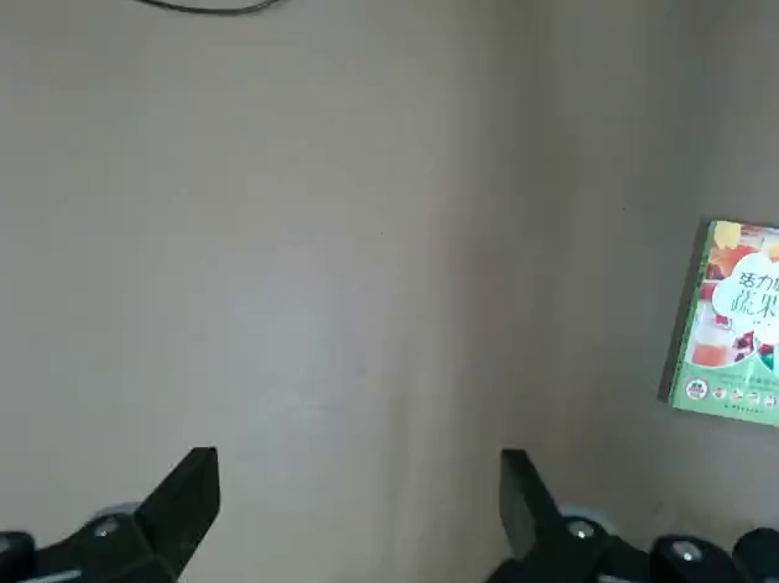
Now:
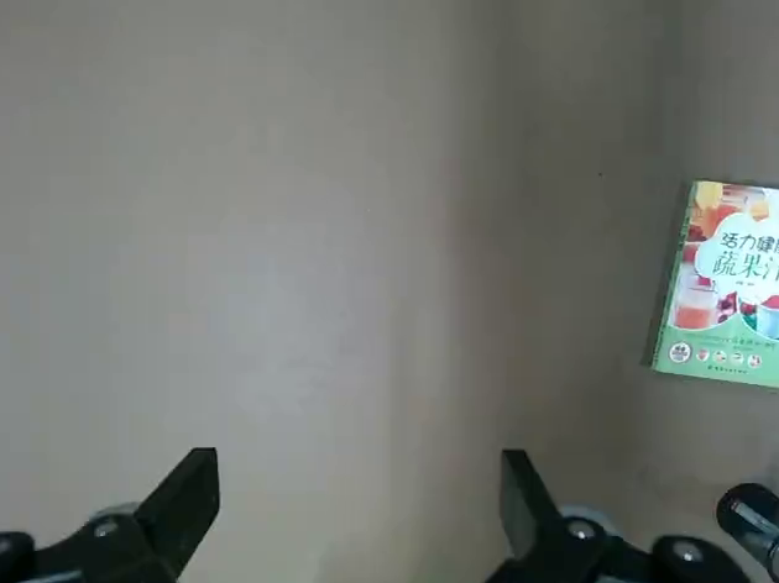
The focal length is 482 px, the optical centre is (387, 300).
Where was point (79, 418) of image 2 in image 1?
[91, 430]
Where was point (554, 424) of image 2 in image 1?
[569, 456]
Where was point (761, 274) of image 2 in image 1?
[777, 315]
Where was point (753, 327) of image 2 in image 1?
[770, 367]
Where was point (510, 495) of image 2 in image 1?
on the gripper
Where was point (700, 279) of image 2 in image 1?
[718, 317]
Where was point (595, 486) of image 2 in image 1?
[608, 522]
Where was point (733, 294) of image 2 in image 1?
[750, 333]
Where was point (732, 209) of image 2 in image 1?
[750, 249]
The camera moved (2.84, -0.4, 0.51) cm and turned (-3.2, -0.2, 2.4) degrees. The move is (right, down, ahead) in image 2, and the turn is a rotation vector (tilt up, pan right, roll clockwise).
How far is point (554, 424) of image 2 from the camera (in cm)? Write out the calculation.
In image 1: (569, 456)
Lens distortion: small
With the camera's turn undone = (569, 456) rotated by (3.2, 0.2, -2.4) degrees = (574, 419)
Parallax in x = 574 - 554 = 20 px
Pixels from centre = 574 - 387 = 187 px
Depth = (focal length * move right - pixels from centre * move ahead) / parallax = (482 * 2.84 - 187 * 0.51) / 20 = (1368.88 - 95.37) / 20 = 1273.51 / 20 = 63.7 cm
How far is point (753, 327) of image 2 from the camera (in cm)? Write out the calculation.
In image 1: (770, 367)
Lens distortion: small
With the camera's turn undone = (770, 367) rotated by (3.2, 0.2, -2.4) degrees = (773, 324)
Parallax in x = 773 - 753 = 20 px
Pixels from centre = 773 - 387 = 386 px
Depth = (focal length * move right - pixels from centre * move ahead) / parallax = (482 * 2.84 - 386 * 0.51) / 20 = (1368.88 - 196.86) / 20 = 1172.02 / 20 = 58.6 cm
